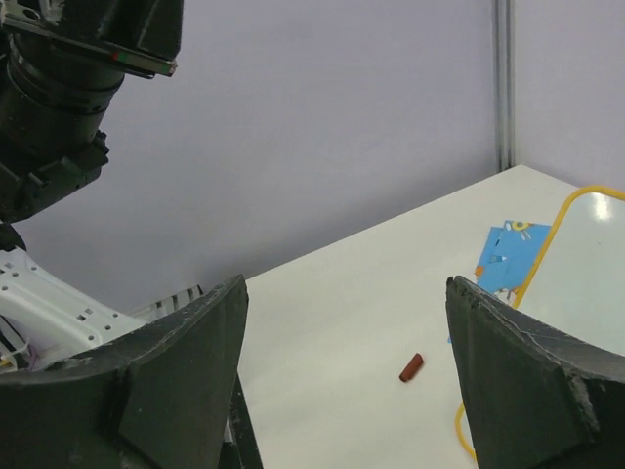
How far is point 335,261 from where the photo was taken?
2.549 feet

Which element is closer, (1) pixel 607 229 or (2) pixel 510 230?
(1) pixel 607 229

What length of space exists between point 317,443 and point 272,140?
1.620ft

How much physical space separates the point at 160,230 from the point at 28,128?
18.87 inches

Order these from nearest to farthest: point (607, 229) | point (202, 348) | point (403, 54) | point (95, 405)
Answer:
1. point (95, 405)
2. point (202, 348)
3. point (607, 229)
4. point (403, 54)

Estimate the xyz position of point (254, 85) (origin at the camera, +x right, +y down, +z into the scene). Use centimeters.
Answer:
(-9.4, -24.5, 70.6)

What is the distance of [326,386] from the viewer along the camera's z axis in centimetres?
54.9

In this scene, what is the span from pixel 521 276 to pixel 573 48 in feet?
1.352

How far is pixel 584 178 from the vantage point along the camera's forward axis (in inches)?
30.05

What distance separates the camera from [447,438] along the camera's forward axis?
445 mm

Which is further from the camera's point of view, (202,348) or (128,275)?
(128,275)

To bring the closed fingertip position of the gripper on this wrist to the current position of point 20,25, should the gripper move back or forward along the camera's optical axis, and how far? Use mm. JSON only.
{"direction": "forward", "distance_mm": 60}

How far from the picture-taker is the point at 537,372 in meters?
0.071

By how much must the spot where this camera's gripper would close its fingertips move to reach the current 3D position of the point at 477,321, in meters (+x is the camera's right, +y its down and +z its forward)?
(0.031, 0.006, -0.042)

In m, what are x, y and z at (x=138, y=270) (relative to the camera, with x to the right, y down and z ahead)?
(-0.307, 0.063, 0.776)

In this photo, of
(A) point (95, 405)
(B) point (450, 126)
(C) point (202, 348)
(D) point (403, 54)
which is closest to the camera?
(A) point (95, 405)

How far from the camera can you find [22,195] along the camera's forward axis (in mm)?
323

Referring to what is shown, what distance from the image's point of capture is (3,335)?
71.7 cm

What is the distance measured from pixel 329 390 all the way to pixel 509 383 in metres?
0.487

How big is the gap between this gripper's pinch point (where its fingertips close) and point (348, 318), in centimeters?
50.9

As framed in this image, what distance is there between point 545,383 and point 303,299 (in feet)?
2.129

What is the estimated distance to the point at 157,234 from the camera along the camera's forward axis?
0.760 metres

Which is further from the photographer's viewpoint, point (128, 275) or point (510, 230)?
point (128, 275)

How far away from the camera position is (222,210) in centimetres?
77.9

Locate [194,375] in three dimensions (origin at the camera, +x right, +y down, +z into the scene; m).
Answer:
(-0.027, 0.033, 0.100)

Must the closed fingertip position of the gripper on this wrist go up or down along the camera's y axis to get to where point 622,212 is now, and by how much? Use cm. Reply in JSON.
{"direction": "up", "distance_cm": 3.5}
